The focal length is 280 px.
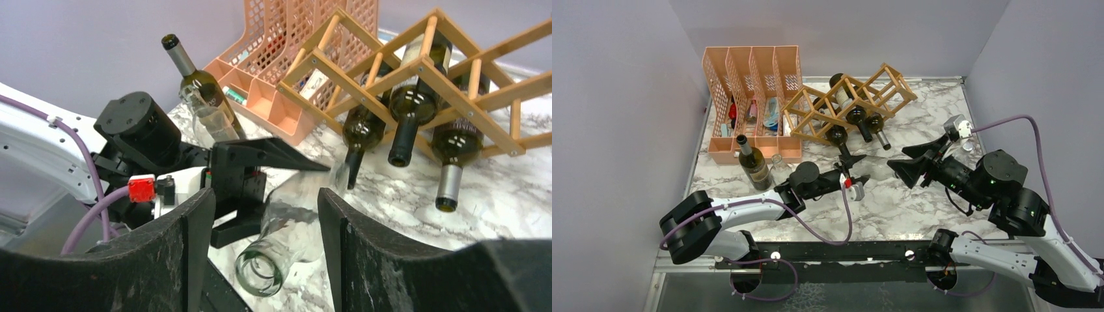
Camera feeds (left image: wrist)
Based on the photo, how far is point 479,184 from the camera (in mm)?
494

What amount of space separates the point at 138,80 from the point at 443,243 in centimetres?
79.6

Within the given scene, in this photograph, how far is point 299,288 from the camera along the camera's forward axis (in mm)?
475

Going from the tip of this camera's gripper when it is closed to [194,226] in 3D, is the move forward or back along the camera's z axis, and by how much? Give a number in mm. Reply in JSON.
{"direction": "back", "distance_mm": 42}

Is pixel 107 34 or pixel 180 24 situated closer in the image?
pixel 107 34

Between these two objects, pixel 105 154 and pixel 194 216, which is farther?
pixel 105 154

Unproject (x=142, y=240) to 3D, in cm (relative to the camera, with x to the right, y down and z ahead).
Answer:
(-3.8, 2.4, 8.0)

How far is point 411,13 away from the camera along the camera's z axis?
0.699 meters

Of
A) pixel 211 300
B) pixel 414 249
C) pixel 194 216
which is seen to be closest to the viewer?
pixel 414 249

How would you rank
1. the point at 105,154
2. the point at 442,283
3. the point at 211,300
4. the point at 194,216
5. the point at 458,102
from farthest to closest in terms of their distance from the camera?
the point at 211,300 → the point at 458,102 → the point at 105,154 → the point at 194,216 → the point at 442,283

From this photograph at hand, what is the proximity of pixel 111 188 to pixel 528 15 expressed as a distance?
0.784 m

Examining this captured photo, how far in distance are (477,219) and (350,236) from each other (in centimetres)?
49.5

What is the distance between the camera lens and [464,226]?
46.4cm

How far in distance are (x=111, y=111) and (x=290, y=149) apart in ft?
0.635

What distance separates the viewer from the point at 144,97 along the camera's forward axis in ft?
0.928

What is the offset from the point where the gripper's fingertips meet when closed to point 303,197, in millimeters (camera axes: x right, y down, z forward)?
(30, 18, 116)

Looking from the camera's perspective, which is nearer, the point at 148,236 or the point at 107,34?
the point at 148,236

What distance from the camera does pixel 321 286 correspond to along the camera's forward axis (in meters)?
0.469

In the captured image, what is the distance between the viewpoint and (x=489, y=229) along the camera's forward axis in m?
0.451

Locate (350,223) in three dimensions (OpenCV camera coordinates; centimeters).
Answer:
(2.4, 2.2, 9.2)

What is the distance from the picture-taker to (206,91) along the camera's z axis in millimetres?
536

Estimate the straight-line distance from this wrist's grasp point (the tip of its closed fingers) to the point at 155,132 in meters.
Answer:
0.183

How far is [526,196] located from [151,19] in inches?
34.64

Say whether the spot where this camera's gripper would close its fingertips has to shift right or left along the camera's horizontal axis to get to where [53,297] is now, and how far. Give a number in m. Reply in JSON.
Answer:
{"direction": "left", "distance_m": 0.031}

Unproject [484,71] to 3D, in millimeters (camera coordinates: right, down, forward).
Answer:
(341, -143, 460)

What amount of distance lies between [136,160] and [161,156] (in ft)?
0.089

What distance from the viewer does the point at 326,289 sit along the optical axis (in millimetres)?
464
